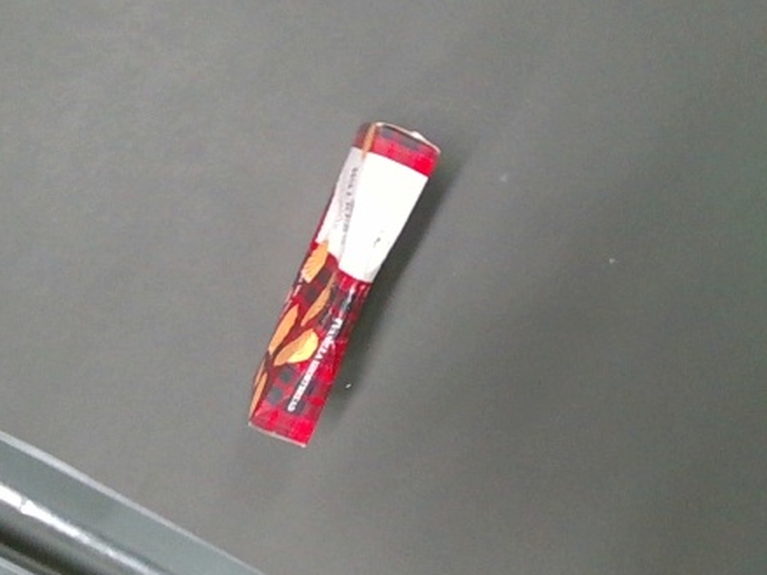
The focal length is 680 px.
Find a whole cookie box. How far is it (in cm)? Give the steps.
Pixel: (343, 284)
Edges: (267, 432), (405, 130)
Size in pixels = √((405 − 267)² + (432 − 130)²) = 332 px
True size ≈ 20.3 cm
Depth = focal length × true size / size in pixels = 680 × 20.3 / 332 = 41.6 cm
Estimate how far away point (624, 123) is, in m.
0.517
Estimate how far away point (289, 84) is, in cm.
47.8
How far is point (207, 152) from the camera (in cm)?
48.3
